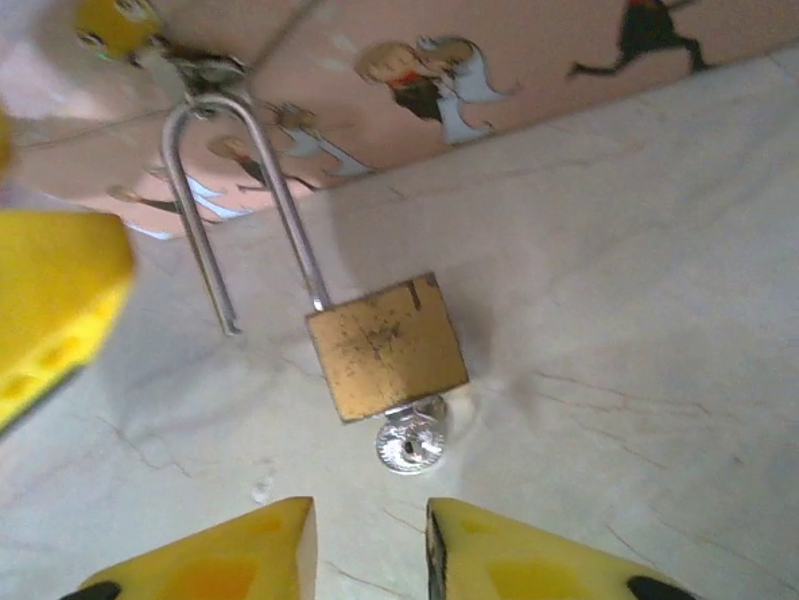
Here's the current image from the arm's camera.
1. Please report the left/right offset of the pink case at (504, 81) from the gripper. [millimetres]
right 29 mm
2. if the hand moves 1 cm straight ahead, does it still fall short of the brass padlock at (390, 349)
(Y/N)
Y
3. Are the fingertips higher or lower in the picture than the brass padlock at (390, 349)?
lower
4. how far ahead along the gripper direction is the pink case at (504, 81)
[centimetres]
5.6 cm
